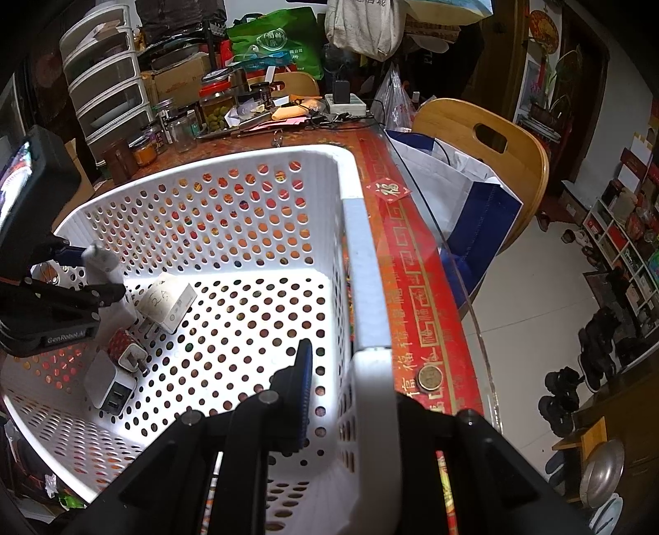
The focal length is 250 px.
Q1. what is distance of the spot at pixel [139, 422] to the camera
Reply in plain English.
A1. Looks like 14.8 cm.

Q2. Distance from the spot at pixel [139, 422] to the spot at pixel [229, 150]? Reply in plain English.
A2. Close to 57.7 cm.

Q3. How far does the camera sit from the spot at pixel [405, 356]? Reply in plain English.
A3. The camera is 20.6 cm from the spot at pixel [405, 356].

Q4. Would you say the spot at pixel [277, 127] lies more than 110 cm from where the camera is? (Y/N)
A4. N

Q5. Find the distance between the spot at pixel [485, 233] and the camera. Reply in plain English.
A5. That's 44.3 cm.

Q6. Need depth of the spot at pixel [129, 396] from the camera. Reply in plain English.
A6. 15.8 cm.

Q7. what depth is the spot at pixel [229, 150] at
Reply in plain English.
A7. About 51.5 cm from the camera.

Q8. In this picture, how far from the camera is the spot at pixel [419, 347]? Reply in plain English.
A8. Around 21.0 cm.

